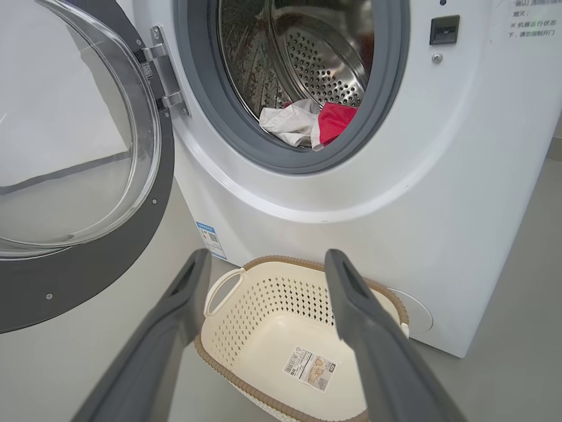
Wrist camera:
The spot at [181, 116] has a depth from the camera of 56 cm.
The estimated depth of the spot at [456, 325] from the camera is 43 cm.
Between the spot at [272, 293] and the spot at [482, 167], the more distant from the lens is the spot at [272, 293].
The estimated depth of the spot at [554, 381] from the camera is 44 cm.
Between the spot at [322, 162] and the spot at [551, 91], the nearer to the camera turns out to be the spot at [551, 91].
